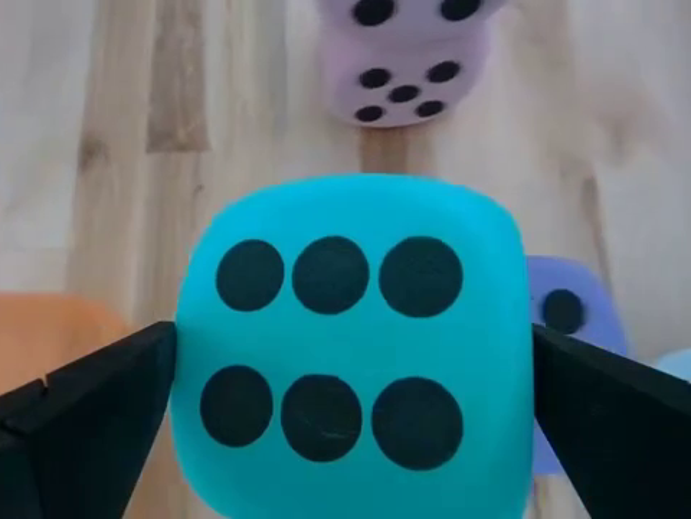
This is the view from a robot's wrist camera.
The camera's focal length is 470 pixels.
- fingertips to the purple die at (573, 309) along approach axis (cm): 6
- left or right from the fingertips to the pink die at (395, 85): right
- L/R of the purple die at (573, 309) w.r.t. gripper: right
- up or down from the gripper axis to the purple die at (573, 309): down
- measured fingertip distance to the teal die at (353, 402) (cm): 2
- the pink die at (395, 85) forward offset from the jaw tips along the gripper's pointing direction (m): 0.15
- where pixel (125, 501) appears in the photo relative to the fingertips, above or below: below
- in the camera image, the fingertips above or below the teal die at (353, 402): above
